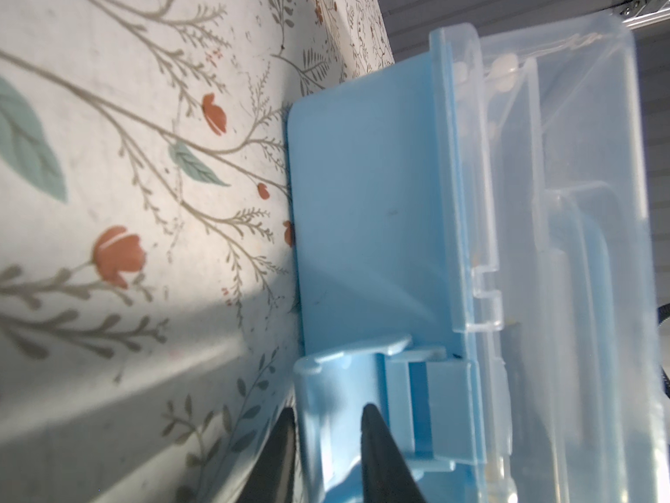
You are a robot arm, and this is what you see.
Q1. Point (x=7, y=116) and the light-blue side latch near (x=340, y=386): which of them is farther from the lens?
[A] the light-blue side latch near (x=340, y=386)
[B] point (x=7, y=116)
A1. A

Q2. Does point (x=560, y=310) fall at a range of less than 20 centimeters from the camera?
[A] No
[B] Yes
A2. B

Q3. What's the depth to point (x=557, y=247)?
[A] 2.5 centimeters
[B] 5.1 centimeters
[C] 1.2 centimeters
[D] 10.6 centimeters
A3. D

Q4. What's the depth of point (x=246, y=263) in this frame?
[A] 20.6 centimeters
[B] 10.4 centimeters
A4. B

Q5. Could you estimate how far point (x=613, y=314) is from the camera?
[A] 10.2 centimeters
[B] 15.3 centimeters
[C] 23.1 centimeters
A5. A

